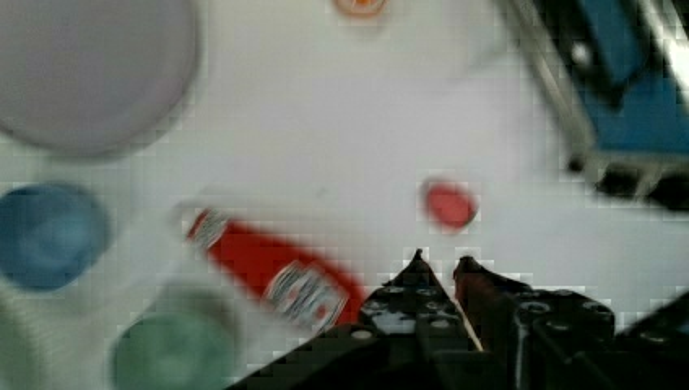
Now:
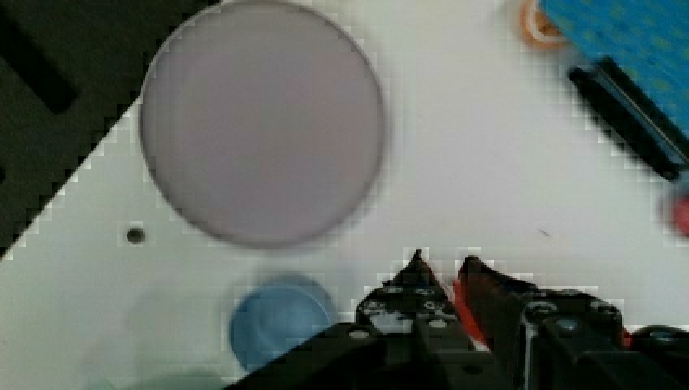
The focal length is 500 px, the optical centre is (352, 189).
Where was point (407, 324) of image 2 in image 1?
on the gripper
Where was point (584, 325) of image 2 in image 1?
on the gripper
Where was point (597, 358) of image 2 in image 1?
on the gripper
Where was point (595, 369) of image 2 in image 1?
on the gripper
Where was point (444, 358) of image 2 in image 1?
on the gripper
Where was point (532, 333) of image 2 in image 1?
on the gripper
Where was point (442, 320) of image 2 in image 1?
on the gripper
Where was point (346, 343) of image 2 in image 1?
on the gripper
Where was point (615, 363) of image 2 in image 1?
on the gripper
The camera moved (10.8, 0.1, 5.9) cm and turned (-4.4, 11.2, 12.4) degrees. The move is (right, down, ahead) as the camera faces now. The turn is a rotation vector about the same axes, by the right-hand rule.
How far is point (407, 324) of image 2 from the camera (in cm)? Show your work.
Same point in image 1: it moves with the camera, so can't triangulate
Estimated depth ≈ 11.5 cm
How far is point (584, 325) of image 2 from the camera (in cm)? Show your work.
Same point in image 1: it moves with the camera, so can't triangulate
Estimated depth ≈ 11.6 cm
